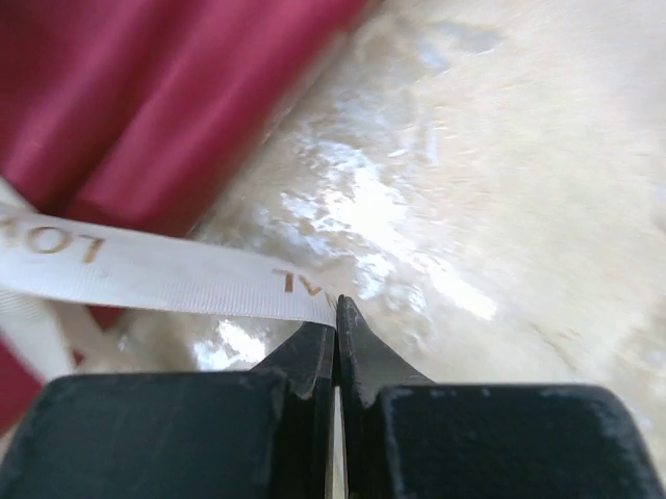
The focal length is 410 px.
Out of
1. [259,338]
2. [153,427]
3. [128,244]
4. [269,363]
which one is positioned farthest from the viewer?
[259,338]

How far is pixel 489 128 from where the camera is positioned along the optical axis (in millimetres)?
187

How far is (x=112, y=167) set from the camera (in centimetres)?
12.8

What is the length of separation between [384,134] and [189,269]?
109mm

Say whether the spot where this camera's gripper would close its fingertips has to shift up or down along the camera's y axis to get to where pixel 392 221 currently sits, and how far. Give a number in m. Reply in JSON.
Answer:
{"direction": "up", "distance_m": 0.033}

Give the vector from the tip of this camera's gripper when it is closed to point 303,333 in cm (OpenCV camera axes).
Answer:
(-0.8, 0.2, -4.4)

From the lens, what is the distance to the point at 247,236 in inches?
7.05

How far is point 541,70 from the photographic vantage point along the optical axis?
0.617ft

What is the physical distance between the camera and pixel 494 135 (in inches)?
7.36

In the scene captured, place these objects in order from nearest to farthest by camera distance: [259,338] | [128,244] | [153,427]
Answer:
[153,427] → [128,244] → [259,338]

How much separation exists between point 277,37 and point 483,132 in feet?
0.339

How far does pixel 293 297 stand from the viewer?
4.80 inches

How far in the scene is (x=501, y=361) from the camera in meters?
0.190

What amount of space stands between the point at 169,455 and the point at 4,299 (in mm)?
107

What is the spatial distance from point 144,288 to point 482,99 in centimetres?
16.2

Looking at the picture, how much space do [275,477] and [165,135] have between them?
12.1cm

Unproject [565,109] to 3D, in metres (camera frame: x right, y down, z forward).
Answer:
(0.105, -0.068, 0.189)

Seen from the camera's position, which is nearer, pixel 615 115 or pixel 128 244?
pixel 128 244

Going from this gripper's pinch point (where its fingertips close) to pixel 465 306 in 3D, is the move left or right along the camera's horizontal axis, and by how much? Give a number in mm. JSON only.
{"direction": "right", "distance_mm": 58}

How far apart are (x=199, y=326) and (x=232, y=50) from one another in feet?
0.367

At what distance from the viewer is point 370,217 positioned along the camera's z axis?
0.183 m

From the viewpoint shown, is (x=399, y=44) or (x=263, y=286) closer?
(x=263, y=286)

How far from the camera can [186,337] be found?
17.8cm

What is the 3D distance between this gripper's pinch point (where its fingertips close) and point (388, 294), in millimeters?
42

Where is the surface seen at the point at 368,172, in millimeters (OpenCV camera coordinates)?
(12, -37, 183)

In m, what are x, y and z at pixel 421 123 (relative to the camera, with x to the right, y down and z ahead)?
(0.036, -0.060, 0.184)

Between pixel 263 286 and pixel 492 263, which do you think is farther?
pixel 492 263
